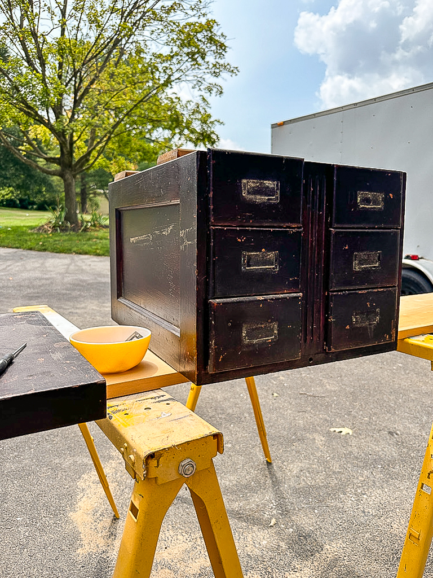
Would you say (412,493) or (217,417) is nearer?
(412,493)

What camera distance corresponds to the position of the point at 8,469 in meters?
2.28

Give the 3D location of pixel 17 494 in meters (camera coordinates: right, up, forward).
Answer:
(-0.91, -0.94, 2.05)

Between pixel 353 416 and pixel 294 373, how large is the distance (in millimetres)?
890

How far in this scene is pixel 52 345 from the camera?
2.88 feet

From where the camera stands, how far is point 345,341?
3.93 feet

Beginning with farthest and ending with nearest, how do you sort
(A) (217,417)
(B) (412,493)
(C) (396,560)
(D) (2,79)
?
(D) (2,79)
(A) (217,417)
(B) (412,493)
(C) (396,560)

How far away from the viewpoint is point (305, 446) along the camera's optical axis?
2.48 m

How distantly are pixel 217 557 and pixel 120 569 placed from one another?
178 mm

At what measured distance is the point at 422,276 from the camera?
3932 mm

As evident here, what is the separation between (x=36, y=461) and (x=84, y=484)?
39 centimetres

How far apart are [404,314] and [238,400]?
5.89 feet

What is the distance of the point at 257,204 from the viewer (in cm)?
96

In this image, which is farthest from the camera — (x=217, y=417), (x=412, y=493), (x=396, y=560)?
(x=217, y=417)

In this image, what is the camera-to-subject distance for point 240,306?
972 millimetres

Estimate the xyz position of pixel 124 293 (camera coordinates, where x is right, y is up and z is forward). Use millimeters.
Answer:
(-292, -15, 1423)

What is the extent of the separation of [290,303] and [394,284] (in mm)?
401

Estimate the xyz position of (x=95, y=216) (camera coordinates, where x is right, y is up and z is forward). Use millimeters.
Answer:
(-4092, 2451, 15102)

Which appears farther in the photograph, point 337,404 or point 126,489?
point 337,404

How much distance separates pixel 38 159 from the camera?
21344 millimetres

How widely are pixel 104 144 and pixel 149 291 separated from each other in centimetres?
1354

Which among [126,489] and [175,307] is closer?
[175,307]

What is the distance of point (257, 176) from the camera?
950 mm
